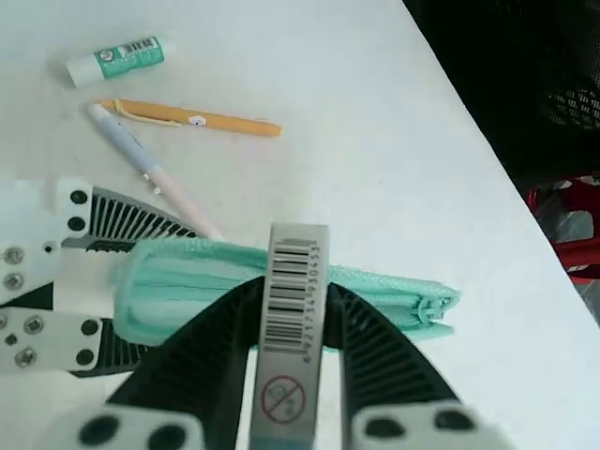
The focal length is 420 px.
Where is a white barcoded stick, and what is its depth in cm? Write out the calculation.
Location: (295, 338)
Endpoints: (259, 334), (321, 340)
Span in the image = √((321 − 259)² + (340 − 334)²) = 62 px
True span ≈ 1.7 cm
Depth = focal length × true span ÷ span in the image = 420 × 1.7 ÷ 62 = 11.5 cm
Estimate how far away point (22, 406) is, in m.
0.273
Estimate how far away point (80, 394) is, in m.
0.288
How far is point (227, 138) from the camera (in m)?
0.354
